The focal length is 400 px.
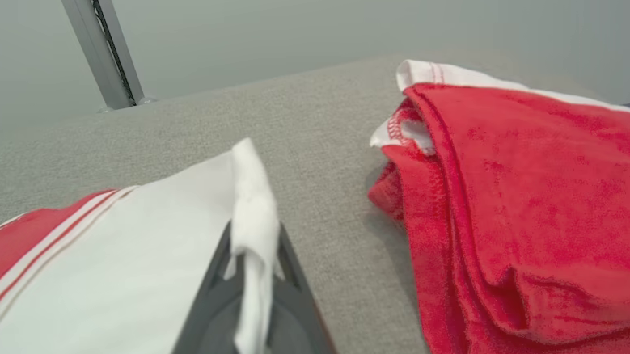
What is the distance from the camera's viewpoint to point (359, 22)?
62.9 centimetres

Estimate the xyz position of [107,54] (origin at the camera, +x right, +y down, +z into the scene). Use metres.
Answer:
(-0.311, -0.186, 0.564)

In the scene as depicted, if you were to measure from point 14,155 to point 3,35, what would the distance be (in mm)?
364

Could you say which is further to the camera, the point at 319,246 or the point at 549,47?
the point at 549,47

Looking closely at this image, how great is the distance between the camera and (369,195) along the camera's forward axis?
0.602 feet

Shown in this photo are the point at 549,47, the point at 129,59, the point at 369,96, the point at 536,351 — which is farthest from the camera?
the point at 549,47

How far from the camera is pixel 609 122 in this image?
7.89 inches

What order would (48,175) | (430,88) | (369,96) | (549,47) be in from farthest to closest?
(549,47), (369,96), (48,175), (430,88)

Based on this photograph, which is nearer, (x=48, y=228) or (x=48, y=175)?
(x=48, y=228)

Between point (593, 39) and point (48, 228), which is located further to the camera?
point (593, 39)

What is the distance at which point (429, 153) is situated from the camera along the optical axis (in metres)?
0.179

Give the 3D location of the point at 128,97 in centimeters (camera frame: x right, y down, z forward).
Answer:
(-30.1, -13.0, 60.9)

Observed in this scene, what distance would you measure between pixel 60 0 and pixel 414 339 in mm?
612

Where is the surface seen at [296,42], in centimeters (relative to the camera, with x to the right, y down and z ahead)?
(-3.1, -20.7, 62.4)

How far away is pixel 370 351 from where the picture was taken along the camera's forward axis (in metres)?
0.145

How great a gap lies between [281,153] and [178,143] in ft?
0.251

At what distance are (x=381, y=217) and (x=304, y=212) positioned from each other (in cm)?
3.8

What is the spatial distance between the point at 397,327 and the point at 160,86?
1.873ft

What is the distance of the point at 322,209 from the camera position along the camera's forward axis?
0.205 meters

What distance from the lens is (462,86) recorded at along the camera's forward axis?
8.12 inches

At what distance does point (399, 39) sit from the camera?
658 millimetres

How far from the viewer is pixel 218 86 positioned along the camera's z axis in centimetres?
63.2

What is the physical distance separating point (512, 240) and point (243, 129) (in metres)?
0.184
